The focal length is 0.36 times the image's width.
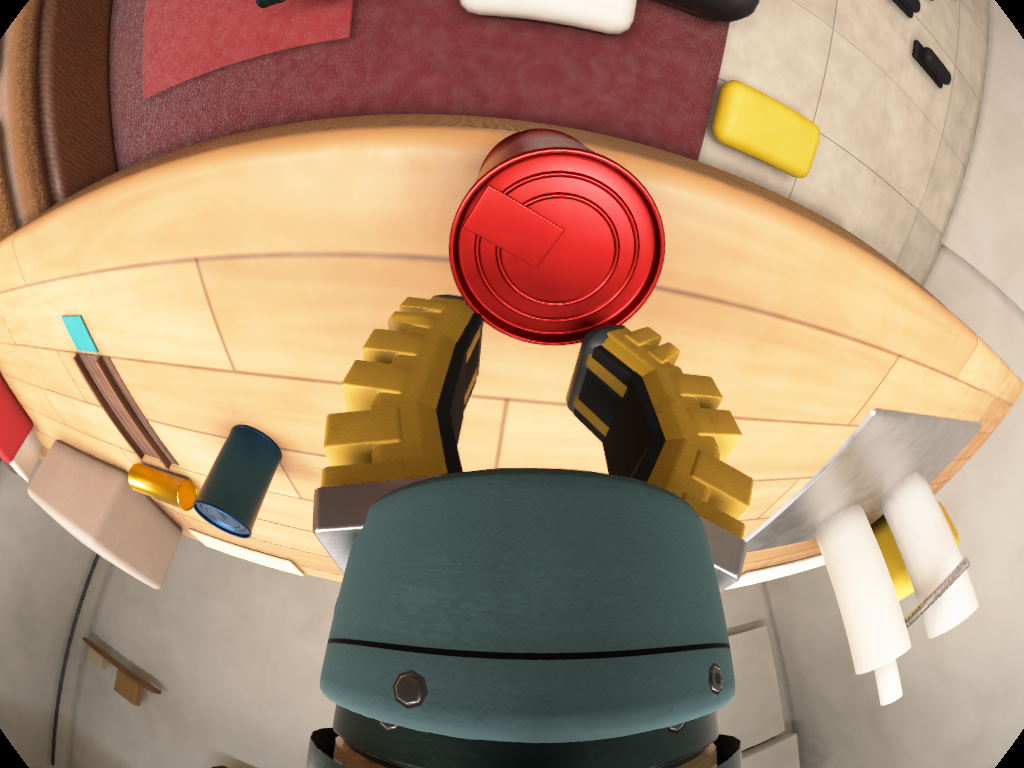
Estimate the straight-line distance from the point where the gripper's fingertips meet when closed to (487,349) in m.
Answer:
0.117

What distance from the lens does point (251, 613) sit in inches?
62.11

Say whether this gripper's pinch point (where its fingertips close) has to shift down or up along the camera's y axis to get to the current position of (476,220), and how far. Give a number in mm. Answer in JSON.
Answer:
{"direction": "up", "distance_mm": 38}

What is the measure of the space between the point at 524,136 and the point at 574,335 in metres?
0.082

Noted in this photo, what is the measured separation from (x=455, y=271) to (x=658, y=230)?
0.191 feet

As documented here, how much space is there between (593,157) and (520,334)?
0.058 m

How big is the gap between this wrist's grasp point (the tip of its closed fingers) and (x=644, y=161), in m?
0.129

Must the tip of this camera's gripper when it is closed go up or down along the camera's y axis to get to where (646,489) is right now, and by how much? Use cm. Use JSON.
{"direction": "down", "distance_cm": 2.0}

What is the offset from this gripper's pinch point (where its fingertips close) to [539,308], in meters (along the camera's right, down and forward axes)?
(0.002, -0.017, -0.004)

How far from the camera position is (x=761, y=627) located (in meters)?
1.733

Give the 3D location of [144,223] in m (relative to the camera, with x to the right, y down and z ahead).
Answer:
(-0.257, -0.112, 0.150)

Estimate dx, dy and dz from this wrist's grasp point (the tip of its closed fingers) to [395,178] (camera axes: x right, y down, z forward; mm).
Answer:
(-64, -96, 41)

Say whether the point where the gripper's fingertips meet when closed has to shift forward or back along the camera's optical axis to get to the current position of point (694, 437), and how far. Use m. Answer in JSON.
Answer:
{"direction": "back", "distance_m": 0.040}

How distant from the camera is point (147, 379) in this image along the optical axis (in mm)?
249

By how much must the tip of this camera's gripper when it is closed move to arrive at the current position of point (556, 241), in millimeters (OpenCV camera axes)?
(6, -33, -21)

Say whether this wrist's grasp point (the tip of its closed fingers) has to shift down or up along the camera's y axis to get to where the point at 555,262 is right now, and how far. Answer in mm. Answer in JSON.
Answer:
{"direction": "up", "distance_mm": 29}

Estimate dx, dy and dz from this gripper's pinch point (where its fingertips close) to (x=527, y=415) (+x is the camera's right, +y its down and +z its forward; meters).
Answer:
(0.005, 0.029, 0.154)

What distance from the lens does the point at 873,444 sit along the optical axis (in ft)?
1.026

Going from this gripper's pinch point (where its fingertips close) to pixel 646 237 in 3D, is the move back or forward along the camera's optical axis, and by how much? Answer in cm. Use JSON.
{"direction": "back", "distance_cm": 2.2}

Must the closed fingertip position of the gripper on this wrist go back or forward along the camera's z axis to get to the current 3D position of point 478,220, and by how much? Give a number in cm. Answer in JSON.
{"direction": "back", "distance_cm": 2.6}
